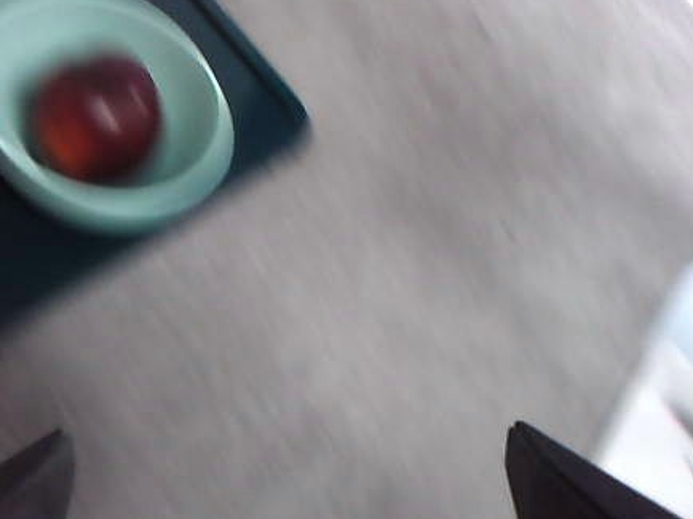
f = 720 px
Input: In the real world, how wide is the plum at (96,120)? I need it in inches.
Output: It measures about 2.5 in.
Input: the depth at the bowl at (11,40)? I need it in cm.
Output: Depth: 35.1 cm.
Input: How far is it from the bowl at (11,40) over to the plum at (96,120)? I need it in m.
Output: It's about 0.059 m.
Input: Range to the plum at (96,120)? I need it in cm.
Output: It's 34.2 cm away.
